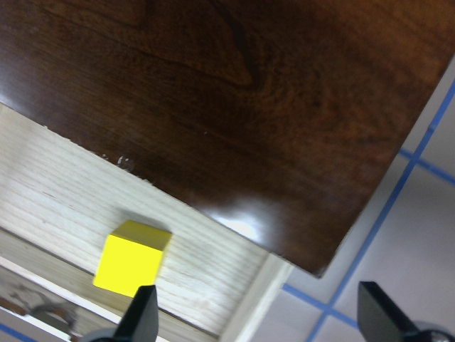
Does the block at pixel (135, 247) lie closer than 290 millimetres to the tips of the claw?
yes

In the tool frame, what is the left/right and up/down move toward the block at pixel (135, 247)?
left 96 millimetres, down 24 millimetres

